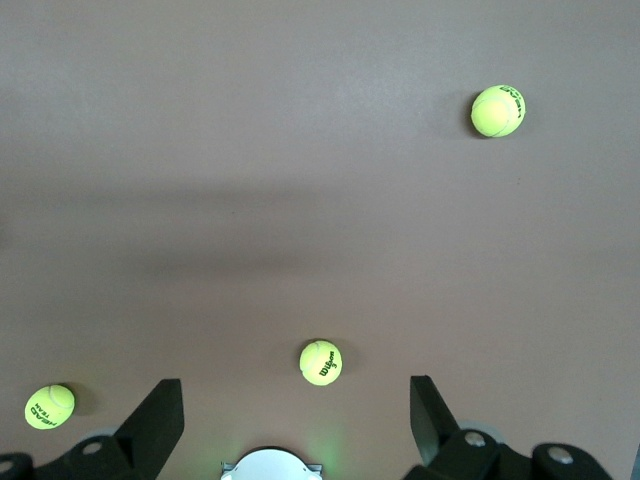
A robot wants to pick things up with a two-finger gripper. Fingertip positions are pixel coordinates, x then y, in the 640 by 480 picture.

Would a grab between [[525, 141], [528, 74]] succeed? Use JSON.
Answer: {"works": false, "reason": "slips"}

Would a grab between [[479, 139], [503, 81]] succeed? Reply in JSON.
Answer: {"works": true}

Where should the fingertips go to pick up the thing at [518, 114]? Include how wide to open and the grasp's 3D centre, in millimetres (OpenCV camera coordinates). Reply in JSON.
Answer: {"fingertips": [[494, 78], [494, 144]], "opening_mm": 87, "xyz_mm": [235, -176, 525]}

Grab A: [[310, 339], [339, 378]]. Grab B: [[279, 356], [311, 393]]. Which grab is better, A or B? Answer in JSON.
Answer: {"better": "A", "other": "misses"}

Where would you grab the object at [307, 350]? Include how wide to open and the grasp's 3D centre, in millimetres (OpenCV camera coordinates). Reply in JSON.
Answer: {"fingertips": [[294, 361], [347, 361]], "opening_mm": 86, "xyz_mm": [-2, 194, 626]}

